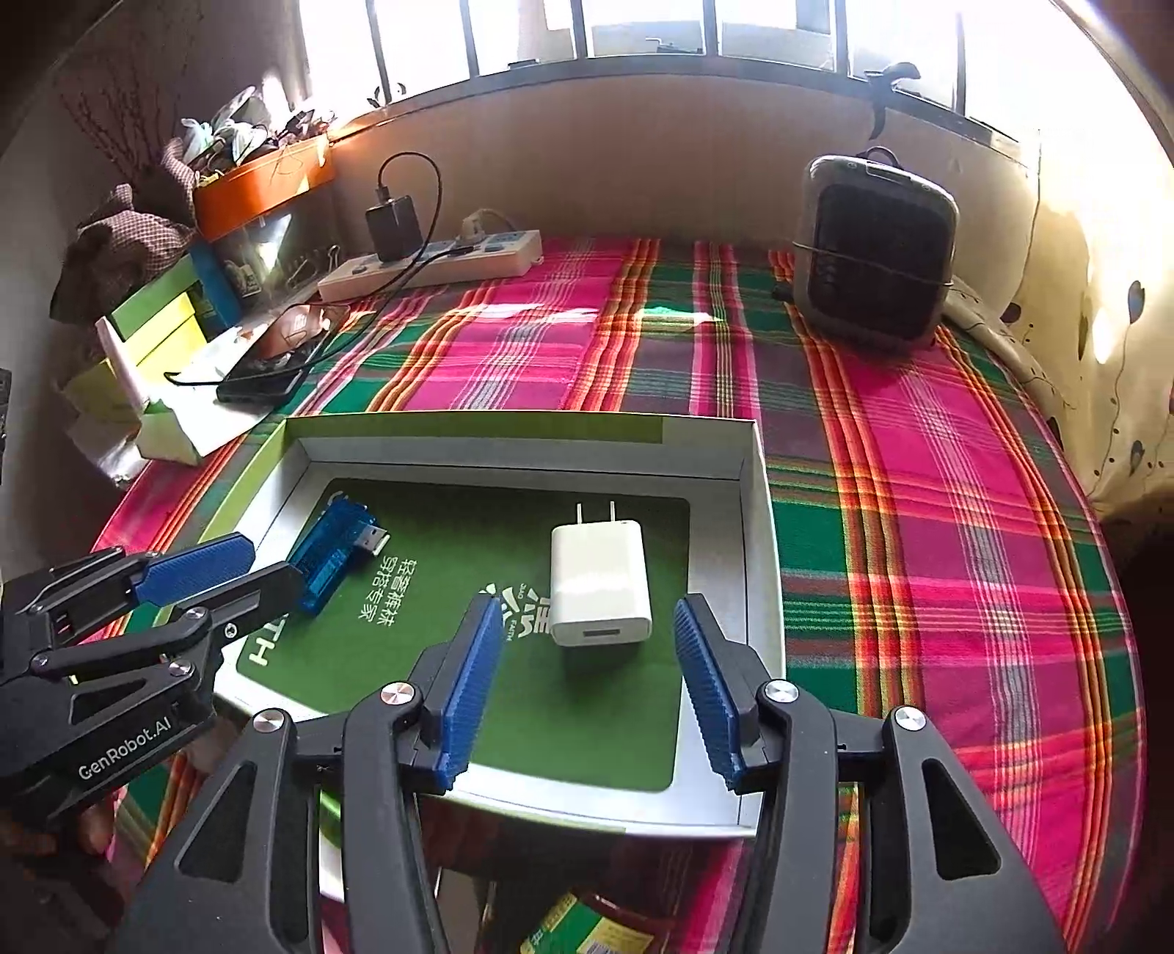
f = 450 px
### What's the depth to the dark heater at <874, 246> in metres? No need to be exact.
Approx. 0.22 m

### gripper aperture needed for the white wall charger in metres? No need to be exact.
Approx. 0.03 m

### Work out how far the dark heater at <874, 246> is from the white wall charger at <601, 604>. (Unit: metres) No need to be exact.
Approx. 0.28 m

